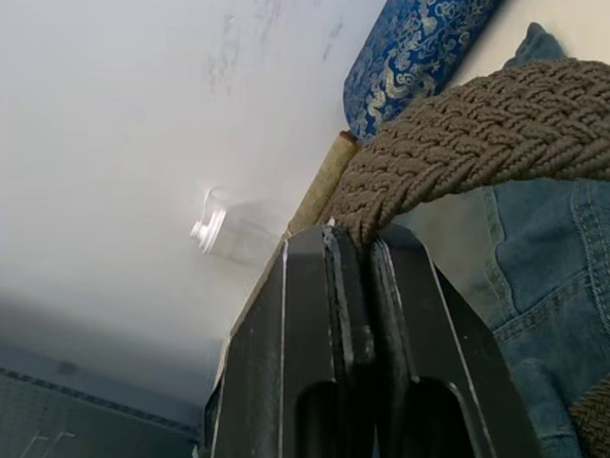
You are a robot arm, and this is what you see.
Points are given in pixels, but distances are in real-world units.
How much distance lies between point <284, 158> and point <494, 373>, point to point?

approximately 68.5 cm

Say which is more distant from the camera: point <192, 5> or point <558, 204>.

point <192, 5>

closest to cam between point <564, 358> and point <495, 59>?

point <564, 358>

